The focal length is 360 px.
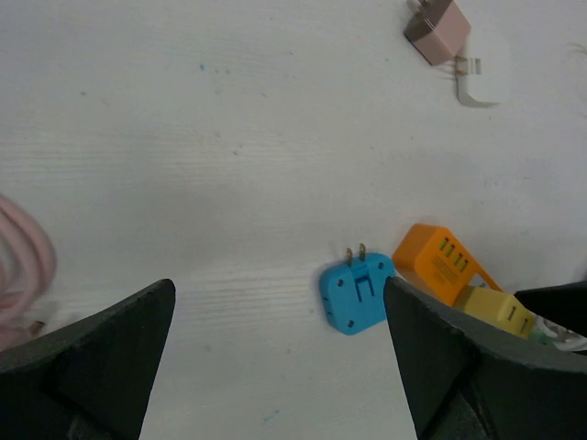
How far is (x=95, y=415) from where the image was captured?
0.289 ft

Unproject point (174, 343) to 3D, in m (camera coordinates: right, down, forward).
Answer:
(-0.088, 0.085, 0.252)

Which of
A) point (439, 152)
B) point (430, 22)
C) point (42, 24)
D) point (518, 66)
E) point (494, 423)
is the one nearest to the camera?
point (494, 423)

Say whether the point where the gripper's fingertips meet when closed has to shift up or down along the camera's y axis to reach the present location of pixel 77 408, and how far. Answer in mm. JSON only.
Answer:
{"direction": "down", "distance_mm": 18}

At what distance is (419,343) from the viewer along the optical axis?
10.7 centimetres

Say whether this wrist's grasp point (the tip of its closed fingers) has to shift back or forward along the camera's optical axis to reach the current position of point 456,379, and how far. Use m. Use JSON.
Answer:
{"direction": "back", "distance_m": 0.064}

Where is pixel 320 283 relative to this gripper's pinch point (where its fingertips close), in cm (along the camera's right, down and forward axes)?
(2.5, 2.5, 14.1)

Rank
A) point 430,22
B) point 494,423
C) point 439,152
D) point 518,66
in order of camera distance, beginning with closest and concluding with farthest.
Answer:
point 494,423, point 430,22, point 439,152, point 518,66

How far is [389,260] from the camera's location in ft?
0.986

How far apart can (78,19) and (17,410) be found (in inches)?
9.44

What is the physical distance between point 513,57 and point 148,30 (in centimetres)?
35.1

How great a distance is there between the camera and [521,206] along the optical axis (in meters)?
0.382

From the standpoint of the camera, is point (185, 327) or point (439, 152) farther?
point (439, 152)

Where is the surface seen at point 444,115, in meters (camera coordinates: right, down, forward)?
(0.136, -0.102, 0.334)

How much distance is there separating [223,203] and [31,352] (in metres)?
0.187

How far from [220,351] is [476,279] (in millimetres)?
229

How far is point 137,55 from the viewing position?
23.3 centimetres

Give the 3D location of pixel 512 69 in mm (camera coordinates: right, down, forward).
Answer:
(221, -160, 367)

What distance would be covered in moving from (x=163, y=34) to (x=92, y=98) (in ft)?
0.211

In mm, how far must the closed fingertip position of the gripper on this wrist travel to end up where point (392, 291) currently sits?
45

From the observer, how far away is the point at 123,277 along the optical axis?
237 mm

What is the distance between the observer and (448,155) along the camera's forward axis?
33.9 centimetres

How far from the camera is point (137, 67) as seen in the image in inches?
9.19

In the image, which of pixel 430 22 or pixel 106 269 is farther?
pixel 430 22

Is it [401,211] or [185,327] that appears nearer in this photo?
[185,327]

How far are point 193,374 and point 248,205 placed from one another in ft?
0.424

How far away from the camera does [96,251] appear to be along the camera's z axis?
230 mm
